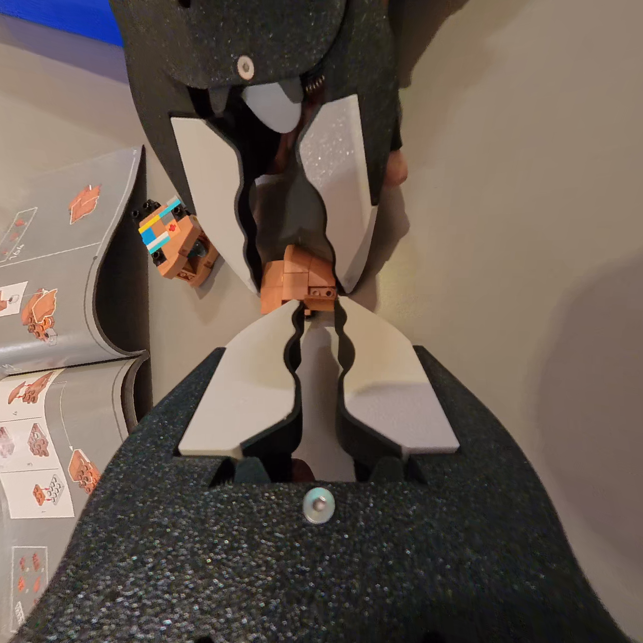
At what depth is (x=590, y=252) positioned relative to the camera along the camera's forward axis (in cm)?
14.1

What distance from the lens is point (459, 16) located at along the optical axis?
16.9 cm

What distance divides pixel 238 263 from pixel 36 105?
282 mm

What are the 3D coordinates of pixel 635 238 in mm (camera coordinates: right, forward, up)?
(160, 138, 42)

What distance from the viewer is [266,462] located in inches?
2.82

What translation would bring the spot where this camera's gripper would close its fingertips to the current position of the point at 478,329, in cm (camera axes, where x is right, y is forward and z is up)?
(8.8, 0.5, -1.4)

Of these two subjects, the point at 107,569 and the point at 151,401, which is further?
the point at 151,401

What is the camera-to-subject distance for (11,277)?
0.609ft

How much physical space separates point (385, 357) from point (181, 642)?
74mm

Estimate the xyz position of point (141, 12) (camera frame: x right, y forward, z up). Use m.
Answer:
(-0.058, 0.087, 0.100)

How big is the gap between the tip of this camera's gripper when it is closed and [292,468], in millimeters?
101

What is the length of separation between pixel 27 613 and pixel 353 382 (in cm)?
30.3

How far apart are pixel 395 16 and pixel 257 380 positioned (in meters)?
0.248

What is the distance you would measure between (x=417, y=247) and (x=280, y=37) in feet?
0.371

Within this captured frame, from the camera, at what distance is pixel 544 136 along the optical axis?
0.152m

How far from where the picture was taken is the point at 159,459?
0.061 metres

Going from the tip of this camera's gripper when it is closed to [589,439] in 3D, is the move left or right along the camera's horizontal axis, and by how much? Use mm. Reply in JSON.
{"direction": "right", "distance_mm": 133}

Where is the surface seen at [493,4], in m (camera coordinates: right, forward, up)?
(0.105, 0.165, 0.194)

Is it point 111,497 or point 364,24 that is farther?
point 364,24

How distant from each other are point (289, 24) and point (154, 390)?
0.206 meters

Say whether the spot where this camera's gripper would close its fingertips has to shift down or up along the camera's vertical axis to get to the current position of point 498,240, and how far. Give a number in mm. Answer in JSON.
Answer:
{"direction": "up", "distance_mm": 36}

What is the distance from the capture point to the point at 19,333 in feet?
0.562

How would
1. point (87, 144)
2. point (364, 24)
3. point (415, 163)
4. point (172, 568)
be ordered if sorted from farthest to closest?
point (87, 144) > point (415, 163) > point (364, 24) > point (172, 568)

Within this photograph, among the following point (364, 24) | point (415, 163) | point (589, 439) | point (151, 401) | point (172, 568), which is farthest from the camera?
point (151, 401)

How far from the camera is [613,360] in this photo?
13.5 centimetres

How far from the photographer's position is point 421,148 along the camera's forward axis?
166mm

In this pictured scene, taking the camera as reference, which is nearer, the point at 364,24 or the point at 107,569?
the point at 107,569
